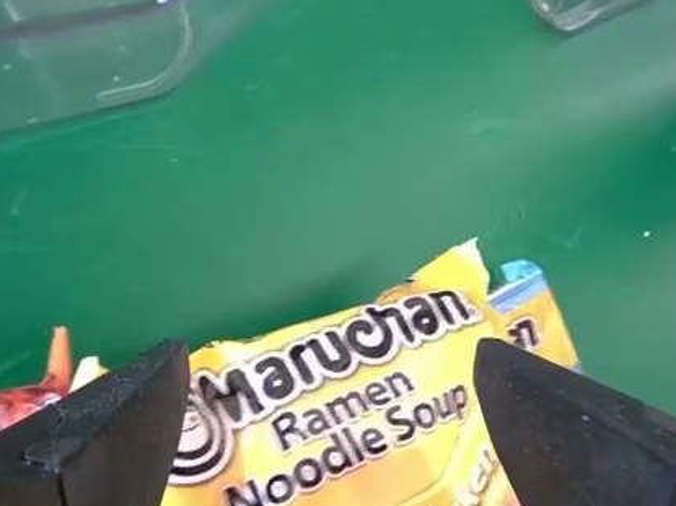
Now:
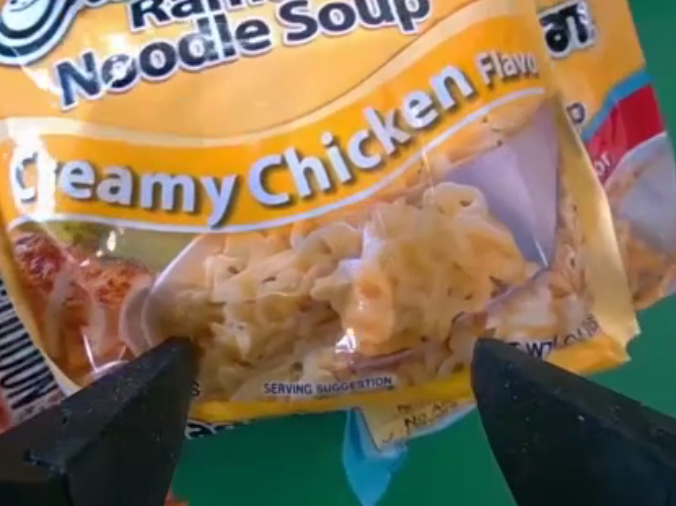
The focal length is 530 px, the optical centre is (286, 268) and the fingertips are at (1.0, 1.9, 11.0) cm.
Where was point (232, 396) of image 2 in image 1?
out of view
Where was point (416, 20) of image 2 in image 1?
[462, 410]
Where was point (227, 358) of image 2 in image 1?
out of view
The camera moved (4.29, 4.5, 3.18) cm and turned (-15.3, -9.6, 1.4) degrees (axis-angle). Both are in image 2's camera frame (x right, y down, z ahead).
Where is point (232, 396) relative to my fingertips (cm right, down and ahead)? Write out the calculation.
Match in image 1: out of view, so can't triangulate
Depth ≈ 10.7 cm
Right of the camera = (x − centre x) × depth ÷ focal length = (232 − 286) × 10.7 ÷ 530 = -1.1 cm
Down from the camera = (y − centre y) × depth ÷ focal length = (396 − 268) × 10.7 ÷ 530 = 2.6 cm
From the fingertips = (right, down, depth) − fingertips = (-1.1, 2.6, 10.7) − (1.0, 1.9, 11.0) = (-2.1, 0.7, -0.3) cm
Would closing now pinch that exact spot? maybe
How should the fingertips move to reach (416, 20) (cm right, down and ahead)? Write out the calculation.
Match in image 1: (462, 410)
Lens distortion: small
Corrected for the turn = (462, 410) rotated by (15.3, 9.6, -1.4) degrees = (561, 264)
Shift in y = 264 − 20 = 244 px
Pixels from centre = 264 − 268 = -4 px
Depth = (focal length × move down − pixels from centre × move ahead) ÷ shift = (530 × 4.5 − (-4) × 3.18) ÷ 244 = (2385 − (-12.72)) ÷ 244 = 2397.72 ÷ 244 = 9.8 cm
Right of the camera = (x − centre x) × depth ÷ focal length = (416 − 286) × 9.8 ÷ 530 = 2.4 cm
Down from the camera = (y − centre y) × depth ÷ focal length = (20 − 268) × 9.8 ÷ 530 = -4.6 cm
From the fingertips = (right, down, depth) − fingertips = (2.4, -4.6, 9.8) − (1.0, 1.9, 11.0) = (1.4, -6.5, -1.2) cm
Would closing now pinch that exact spot? no
